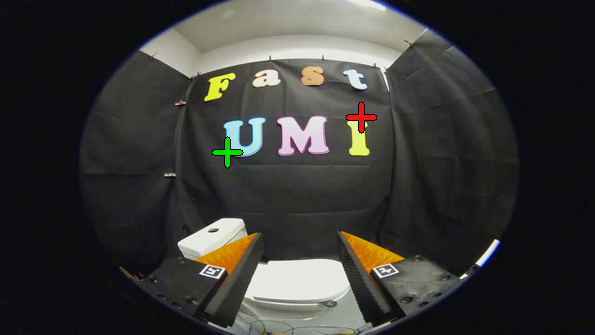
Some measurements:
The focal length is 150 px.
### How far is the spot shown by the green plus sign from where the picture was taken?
0.986 meters

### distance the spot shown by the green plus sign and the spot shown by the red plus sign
1.051 meters

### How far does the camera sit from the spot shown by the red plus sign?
1.036 meters

